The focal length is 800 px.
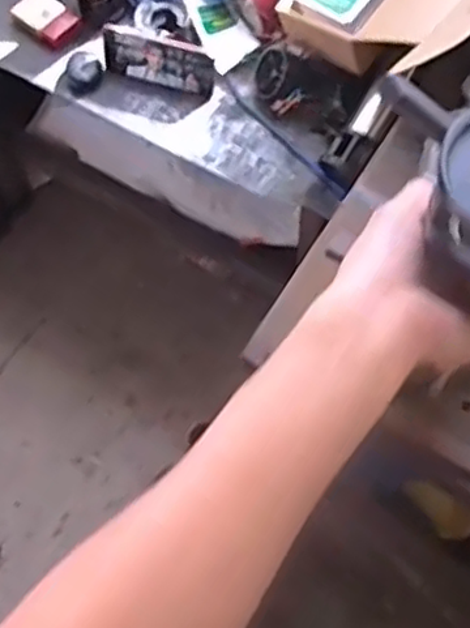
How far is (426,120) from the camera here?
0.387 metres

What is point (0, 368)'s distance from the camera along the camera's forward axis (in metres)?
1.664

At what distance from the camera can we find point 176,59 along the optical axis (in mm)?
1095

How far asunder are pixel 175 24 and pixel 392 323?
2.821ft

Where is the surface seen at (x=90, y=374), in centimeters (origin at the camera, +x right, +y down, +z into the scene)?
(-28.4, 11.1, 165.1)

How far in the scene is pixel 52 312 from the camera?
1692 mm

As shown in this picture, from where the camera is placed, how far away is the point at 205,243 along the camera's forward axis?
1.649 m

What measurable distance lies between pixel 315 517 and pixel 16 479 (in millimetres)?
575

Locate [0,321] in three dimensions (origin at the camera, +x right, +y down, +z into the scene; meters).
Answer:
(-0.476, 0.007, 1.692)

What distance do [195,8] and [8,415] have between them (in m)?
0.888

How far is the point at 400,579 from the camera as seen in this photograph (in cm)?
142.1

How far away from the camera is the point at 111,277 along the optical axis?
1688 millimetres

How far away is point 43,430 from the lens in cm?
161.3

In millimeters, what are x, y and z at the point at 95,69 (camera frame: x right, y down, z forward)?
(-199, -355, 1128)

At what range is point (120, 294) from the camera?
5.505 feet

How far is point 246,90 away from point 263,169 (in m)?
0.139
